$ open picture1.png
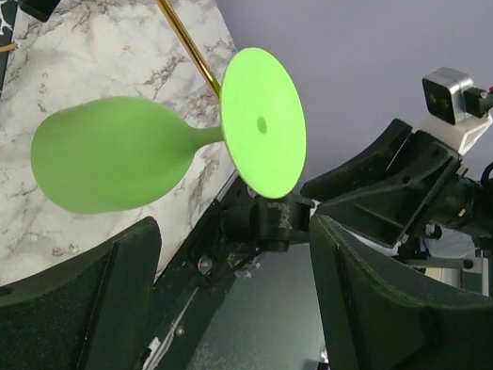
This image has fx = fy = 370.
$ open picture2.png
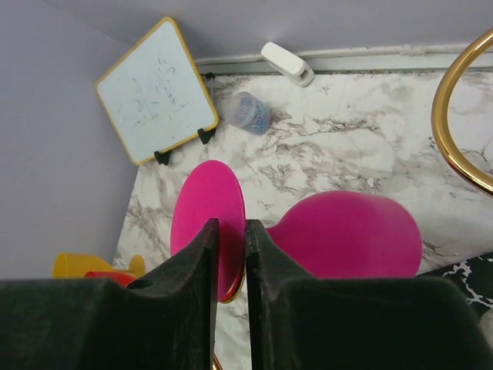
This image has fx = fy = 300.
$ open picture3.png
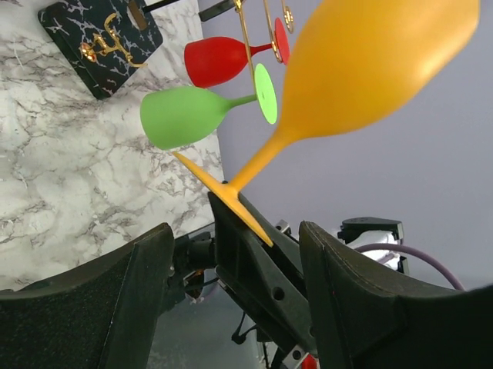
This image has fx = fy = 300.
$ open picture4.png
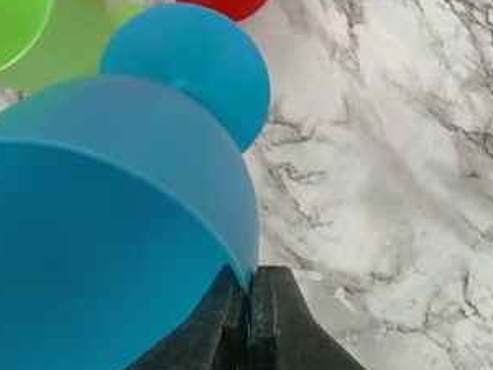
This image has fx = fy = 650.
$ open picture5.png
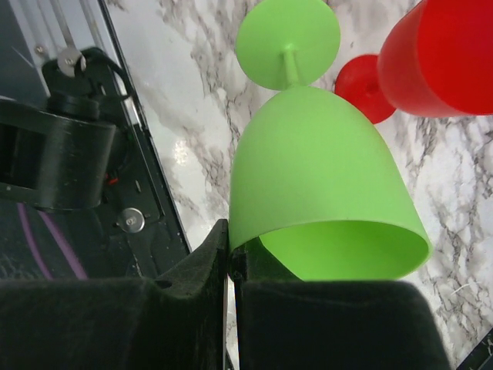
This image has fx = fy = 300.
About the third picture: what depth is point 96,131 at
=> Roughly 18.9 inches
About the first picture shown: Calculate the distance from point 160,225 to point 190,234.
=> Roughly 2.3 inches
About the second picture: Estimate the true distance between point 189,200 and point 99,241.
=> Roughly 28.8 inches
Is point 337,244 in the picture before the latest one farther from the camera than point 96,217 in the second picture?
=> No
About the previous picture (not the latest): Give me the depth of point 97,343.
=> Roughly 7.0 inches
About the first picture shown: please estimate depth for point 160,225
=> Roughly 19.6 inches
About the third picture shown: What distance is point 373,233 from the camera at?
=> Roughly 19.7 inches
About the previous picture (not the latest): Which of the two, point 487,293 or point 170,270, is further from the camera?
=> Point 487,293
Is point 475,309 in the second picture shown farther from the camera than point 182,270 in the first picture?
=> No
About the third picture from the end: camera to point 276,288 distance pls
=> Roughly 8.0 inches
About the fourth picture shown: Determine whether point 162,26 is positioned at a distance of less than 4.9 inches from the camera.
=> No
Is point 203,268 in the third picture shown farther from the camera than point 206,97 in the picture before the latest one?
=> Yes
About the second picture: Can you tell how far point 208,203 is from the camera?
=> Roughly 6.3 inches
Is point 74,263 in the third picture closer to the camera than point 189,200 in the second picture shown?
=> No
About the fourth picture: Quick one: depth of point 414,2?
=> Roughly 15.7 inches
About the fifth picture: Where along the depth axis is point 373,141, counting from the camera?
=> Roughly 4.9 inches
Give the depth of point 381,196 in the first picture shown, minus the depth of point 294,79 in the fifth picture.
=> 5.0 inches
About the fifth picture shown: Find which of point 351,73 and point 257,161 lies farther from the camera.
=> Point 351,73
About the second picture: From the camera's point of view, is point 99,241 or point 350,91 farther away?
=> Point 99,241
